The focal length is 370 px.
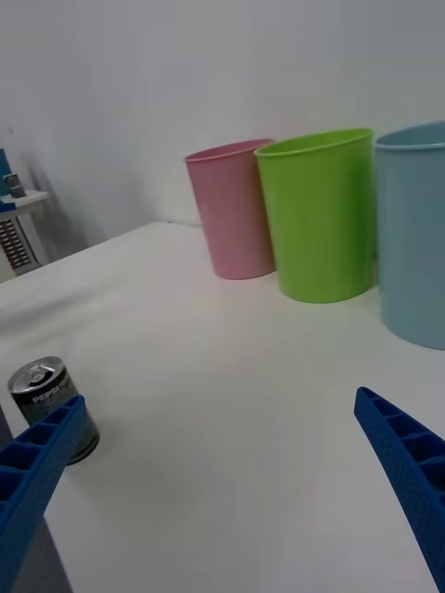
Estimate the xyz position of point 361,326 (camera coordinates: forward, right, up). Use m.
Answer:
(0.475, 0.186, -0.036)

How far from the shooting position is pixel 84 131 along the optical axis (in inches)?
53.05

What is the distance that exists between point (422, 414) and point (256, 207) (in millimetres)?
401

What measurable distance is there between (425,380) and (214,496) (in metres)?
0.24

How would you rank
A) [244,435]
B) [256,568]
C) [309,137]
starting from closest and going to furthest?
[256,568] < [244,435] < [309,137]

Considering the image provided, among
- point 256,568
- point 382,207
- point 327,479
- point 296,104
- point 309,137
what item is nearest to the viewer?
point 256,568

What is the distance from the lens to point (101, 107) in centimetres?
117.2

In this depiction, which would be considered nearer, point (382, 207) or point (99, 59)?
point (382, 207)

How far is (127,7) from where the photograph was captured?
85.6 cm

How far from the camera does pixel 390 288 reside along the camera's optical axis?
1.406 ft

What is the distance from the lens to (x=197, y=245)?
0.90 metres

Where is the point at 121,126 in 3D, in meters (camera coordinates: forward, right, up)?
(1.129, -0.302, 0.540)

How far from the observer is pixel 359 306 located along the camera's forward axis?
1.702 ft

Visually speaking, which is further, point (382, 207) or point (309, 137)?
point (309, 137)

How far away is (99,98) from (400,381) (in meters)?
1.21

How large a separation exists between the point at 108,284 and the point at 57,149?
120.4 centimetres

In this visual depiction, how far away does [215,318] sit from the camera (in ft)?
1.88

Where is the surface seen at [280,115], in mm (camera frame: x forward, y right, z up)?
(672, 114, 342)

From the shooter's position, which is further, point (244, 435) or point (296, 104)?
point (296, 104)

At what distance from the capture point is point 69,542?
11.69 inches

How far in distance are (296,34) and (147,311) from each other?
0.52 m

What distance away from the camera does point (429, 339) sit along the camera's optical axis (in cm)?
40.8

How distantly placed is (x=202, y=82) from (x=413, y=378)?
727mm
